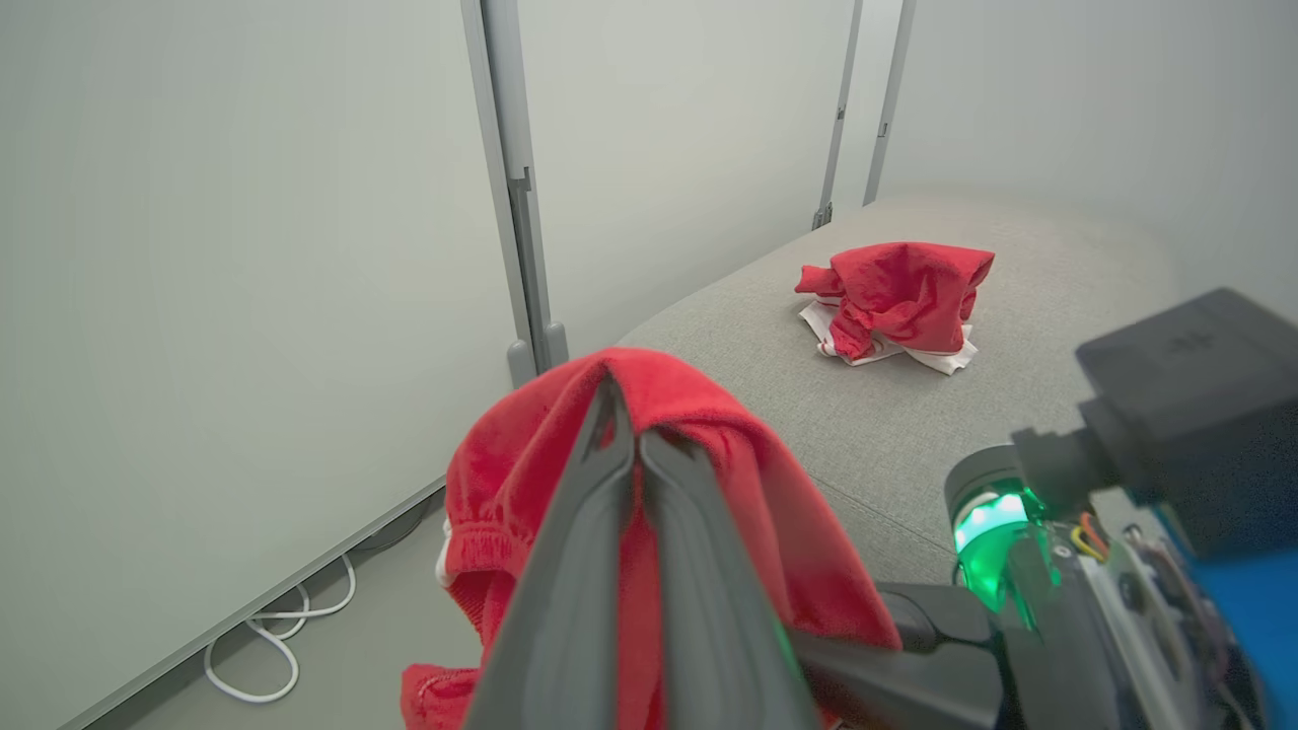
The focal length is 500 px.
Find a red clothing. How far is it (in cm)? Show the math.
Location: (904, 285)
Edge pixels: (891, 243), (900, 343)
Size in the image = √((900 - 891)² + (343 - 243)²) = 100 px
True size ≈ 9.5 cm
Depth = focal length · true size / size in the image = 500 · 9.5 / 100 = 47.5 cm
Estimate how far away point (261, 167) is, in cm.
47.3
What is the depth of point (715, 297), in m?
0.67
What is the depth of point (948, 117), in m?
1.21
